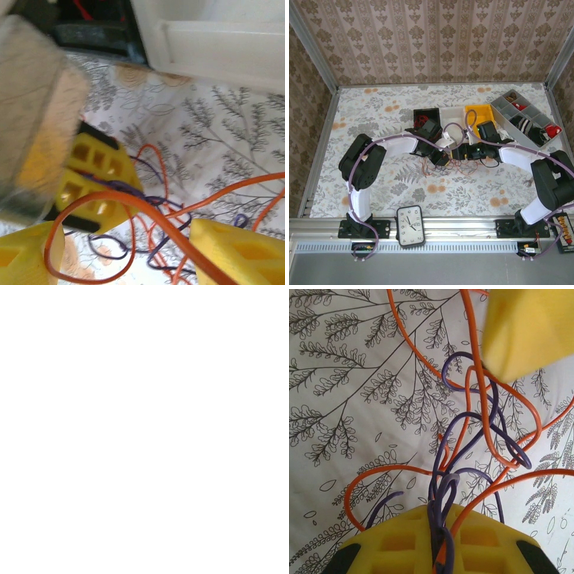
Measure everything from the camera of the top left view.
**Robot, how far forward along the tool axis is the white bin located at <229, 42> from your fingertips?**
0.035 metres

